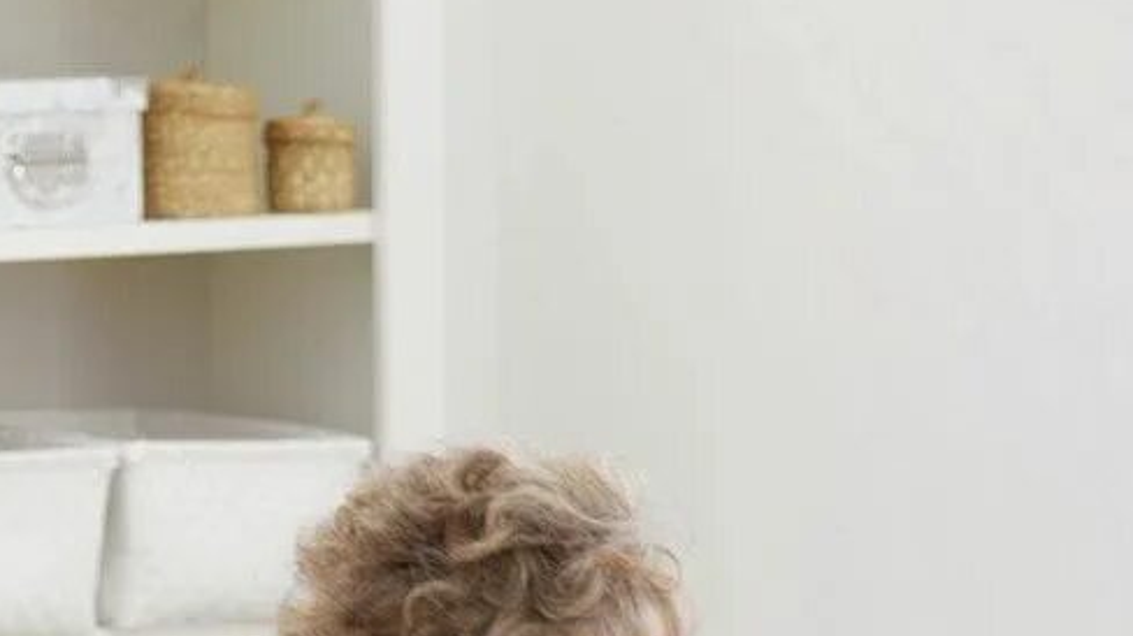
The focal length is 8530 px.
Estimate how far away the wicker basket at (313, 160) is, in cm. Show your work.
Edges: (312, 105), (312, 215)
Real size ≈ 11.7 cm
Apparent size = 215 − 105 = 110 px
Distance = focal length × real size ÷ apparent size = 8530 × 11.7 ÷ 110 = 907.3 cm
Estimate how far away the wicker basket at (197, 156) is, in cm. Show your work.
Edges: (198, 75), (198, 219)
Real size ≈ 15.2 cm
Apparent size = 219 − 75 = 144 px
Distance = focal length × real size ÷ apparent size = 8530 × 15.2 ÷ 144 = 900.4 cm
